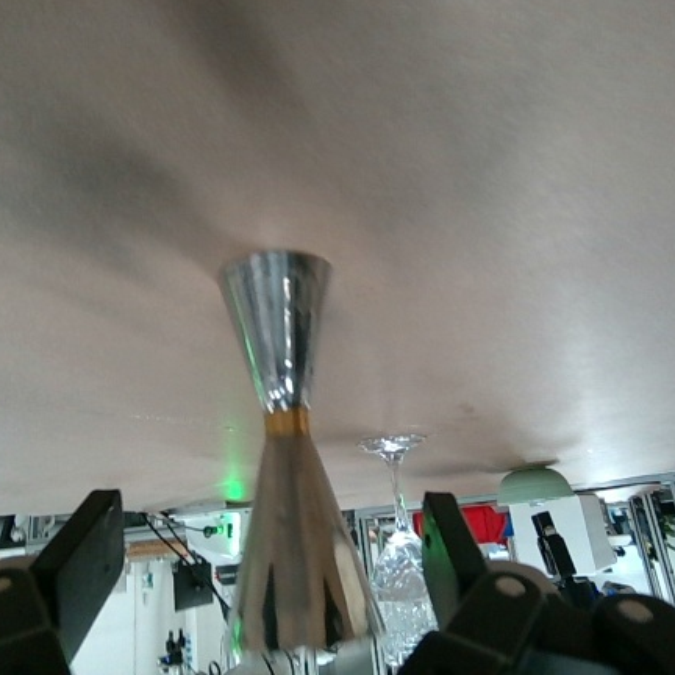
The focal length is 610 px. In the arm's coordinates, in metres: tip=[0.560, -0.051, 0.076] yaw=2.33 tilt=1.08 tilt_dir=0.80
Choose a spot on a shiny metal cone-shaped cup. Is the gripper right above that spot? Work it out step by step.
Shiny metal cone-shaped cup: at (302, 596)
Spot straight below the gripper: (271, 535)
Error right in the picture ~ 0.006 m
Error up in the picture ~ -0.002 m
Picture right, in the arm's axes = (cos(yaw), sin(yaw)) = (cos(2.33), sin(2.33)) = (-0.688, 0.725)
Picture up, in the arm's axes = (-sin(yaw), cos(yaw)) = (-0.725, -0.688)
Move = error right * picture right + error up * picture up = 0.006 * (-0.688, 0.725) + (-0.002) * (-0.725, -0.688) = (-0.003, 0.006) m
Goal = tip + move = (0.560, -0.051) + (-0.003, 0.006) = (0.557, -0.045) m
Distance to move = sqrt((-0.003)**2 + 0.006**2) = 0.007 m
Lined up (within 0.02 m)? 0.007 < 0.02, so yes
